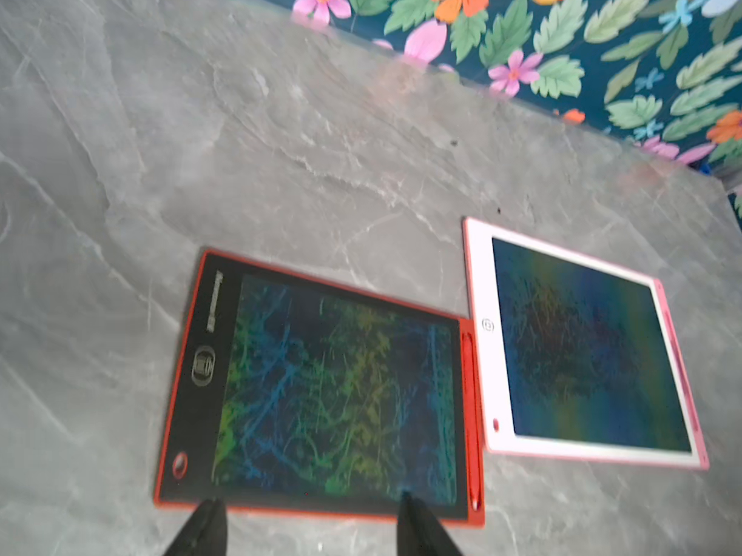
**am I lined up on the red-framed tablet @ x=324, y=407 to within 4 centimetres
Answer yes or no.**
No

**Looking at this photo, what's the depth of the red-framed tablet @ x=324, y=407, in cm?**
26.6 centimetres

